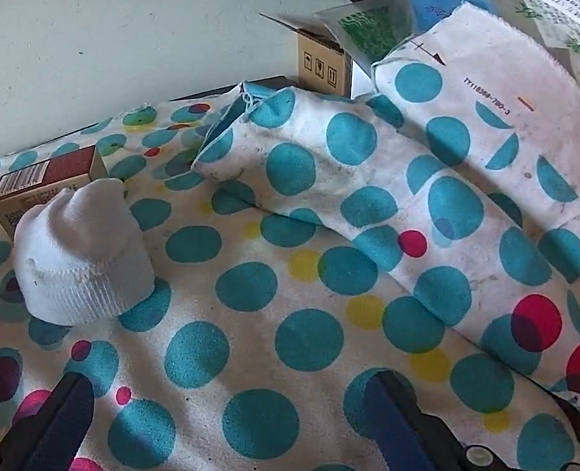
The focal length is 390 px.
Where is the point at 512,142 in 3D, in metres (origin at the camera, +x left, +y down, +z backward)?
(-0.098, -0.042, -0.148)

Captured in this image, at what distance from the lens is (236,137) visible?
0.578 feet

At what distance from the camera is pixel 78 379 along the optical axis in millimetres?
91

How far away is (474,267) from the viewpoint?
0.436 feet

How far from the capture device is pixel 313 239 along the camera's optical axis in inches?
6.52

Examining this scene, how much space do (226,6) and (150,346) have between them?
0.792 ft

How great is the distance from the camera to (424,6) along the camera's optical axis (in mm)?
195

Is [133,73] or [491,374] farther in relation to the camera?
[133,73]

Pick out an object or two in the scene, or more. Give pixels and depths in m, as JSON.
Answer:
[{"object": "brown box", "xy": [45, 177], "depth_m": 0.164}]

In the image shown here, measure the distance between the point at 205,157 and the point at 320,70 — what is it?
0.469 feet

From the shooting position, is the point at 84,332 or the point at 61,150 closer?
the point at 84,332

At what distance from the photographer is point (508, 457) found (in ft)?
0.32

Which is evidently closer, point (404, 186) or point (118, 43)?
point (404, 186)

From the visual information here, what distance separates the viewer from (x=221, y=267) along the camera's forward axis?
15.6 centimetres

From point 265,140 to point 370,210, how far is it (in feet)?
0.18

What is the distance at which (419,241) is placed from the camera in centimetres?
14.8

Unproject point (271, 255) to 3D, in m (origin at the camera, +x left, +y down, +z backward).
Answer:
(0.007, 0.008, -0.160)

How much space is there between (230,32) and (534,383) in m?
0.28
